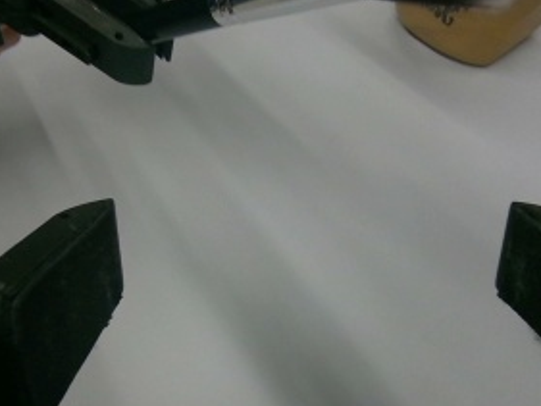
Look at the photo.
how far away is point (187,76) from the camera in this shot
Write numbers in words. Twenty-seven centimetres.
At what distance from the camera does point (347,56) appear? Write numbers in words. Twenty-six centimetres.
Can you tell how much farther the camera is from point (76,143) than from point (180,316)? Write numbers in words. Six centimetres.
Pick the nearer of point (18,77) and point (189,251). Point (189,251).
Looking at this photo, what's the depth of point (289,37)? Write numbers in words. Twenty-eight centimetres.
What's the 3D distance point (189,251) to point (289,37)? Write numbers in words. Sixteen centimetres.
